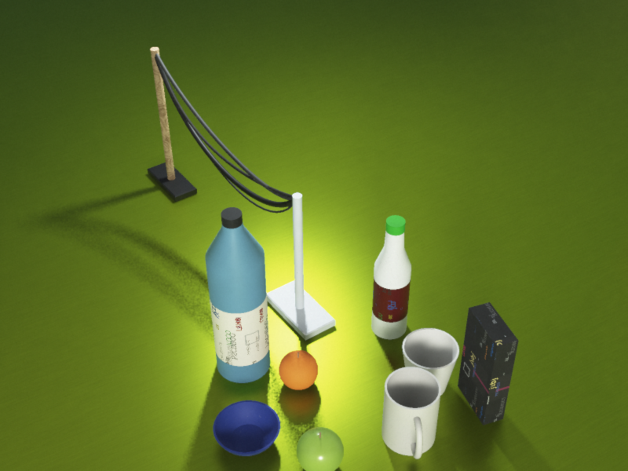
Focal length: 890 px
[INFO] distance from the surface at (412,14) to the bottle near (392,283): 1.26 meters
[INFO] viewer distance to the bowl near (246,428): 1.36 meters
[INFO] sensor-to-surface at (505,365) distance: 1.29 meters
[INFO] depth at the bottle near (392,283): 1.43 meters
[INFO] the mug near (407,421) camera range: 1.27 meters
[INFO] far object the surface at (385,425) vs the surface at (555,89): The surface at (555,89)
